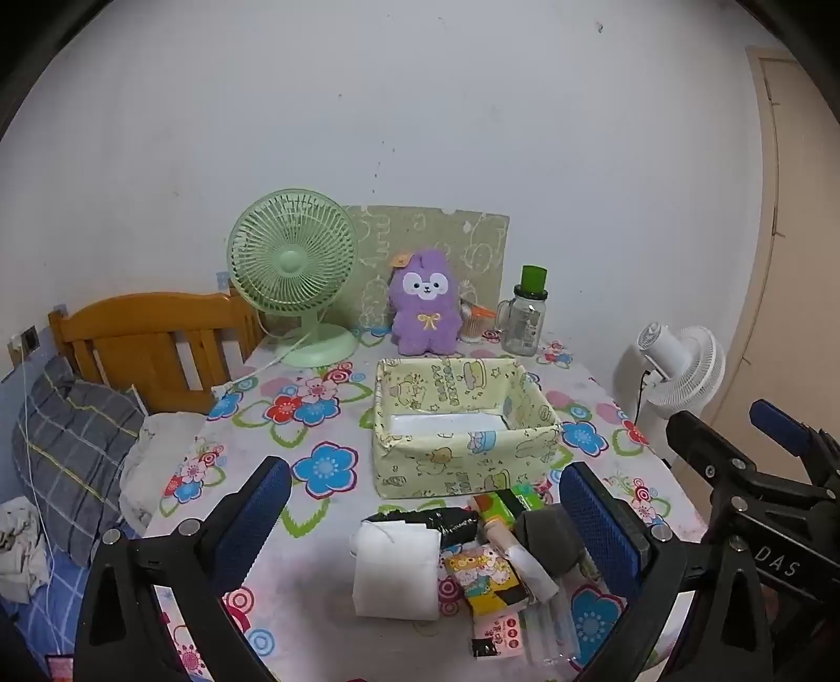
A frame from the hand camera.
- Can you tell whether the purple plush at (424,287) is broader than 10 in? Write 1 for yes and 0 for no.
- 0
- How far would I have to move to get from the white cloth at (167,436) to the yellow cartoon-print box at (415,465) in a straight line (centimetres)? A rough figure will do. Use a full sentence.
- The real-world distance between the white cloth at (167,436) and the yellow cartoon-print box at (415,465) is approximately 54 cm.
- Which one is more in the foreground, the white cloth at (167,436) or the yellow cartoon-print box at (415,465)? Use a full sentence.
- Of the white cloth at (167,436) and the yellow cartoon-print box at (415,465), the shallower in depth is the yellow cartoon-print box.
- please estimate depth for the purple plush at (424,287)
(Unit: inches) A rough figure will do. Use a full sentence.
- The purple plush at (424,287) is at a depth of 25 in.
